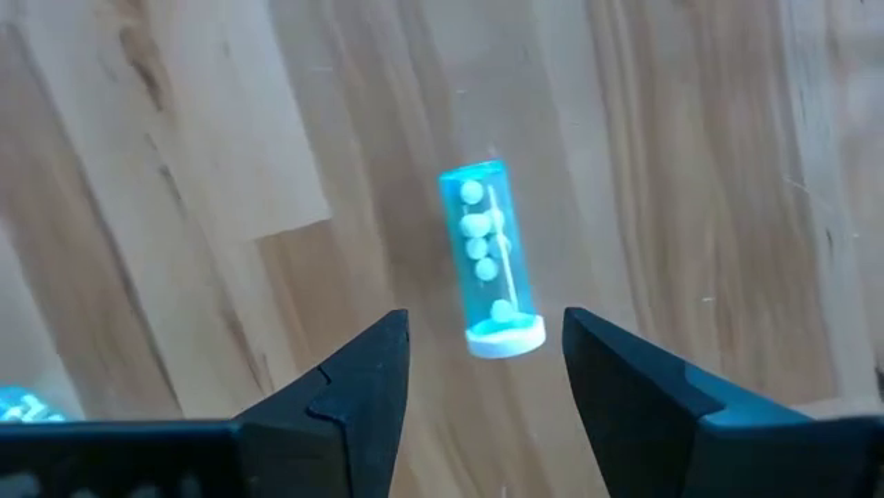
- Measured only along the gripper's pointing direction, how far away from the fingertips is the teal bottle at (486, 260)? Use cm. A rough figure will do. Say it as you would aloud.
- Six centimetres.
